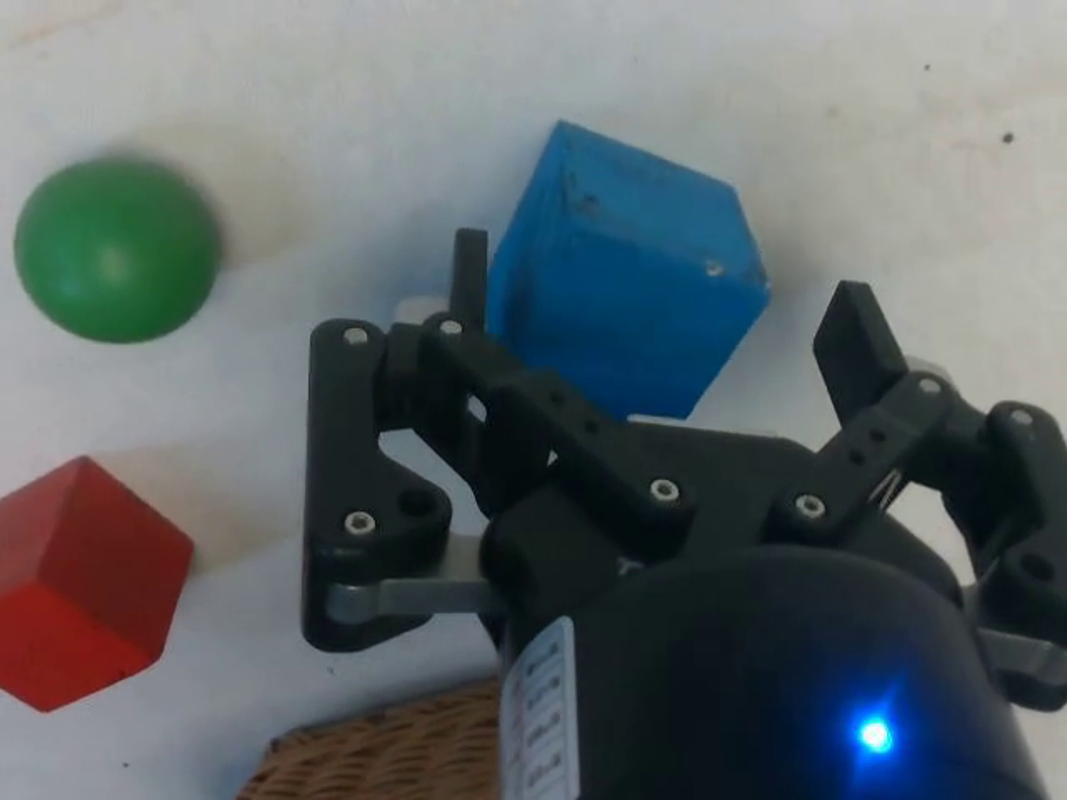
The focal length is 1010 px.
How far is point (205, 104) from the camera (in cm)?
24.2
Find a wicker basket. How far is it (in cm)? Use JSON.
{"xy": [427, 749], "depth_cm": 37.5}
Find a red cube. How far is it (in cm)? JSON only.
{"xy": [94, 567], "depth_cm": 29.7}
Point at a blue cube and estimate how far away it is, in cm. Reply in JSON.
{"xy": [627, 279], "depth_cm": 21.7}
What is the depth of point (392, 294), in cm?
27.9
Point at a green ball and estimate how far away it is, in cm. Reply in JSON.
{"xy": [117, 237], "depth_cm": 22.2}
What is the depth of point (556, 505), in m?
0.147
